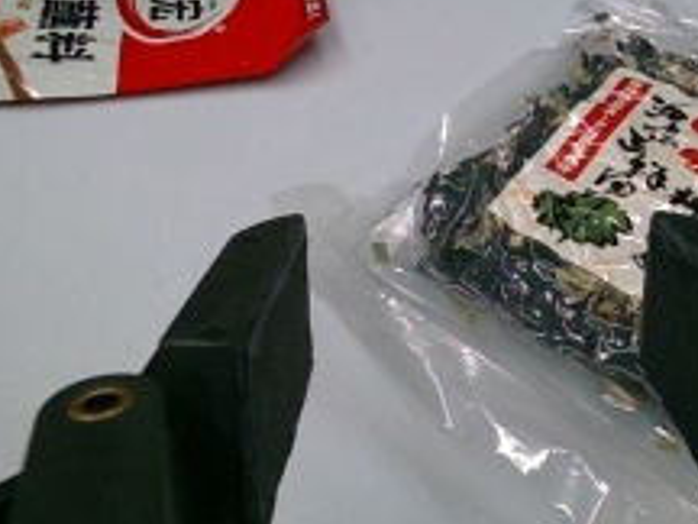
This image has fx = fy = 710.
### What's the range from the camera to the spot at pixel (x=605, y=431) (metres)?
I'd estimate 0.216 metres.

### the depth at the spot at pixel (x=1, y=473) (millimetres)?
220 millimetres, roughly.

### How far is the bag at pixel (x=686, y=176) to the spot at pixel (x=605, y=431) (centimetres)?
Roughly 11.1 centimetres in a straight line.

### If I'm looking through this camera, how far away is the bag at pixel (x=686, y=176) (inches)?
The camera is 10.3 inches from the bag at pixel (x=686, y=176).

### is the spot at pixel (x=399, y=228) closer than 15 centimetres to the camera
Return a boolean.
false

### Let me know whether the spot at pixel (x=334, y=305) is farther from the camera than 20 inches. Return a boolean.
false

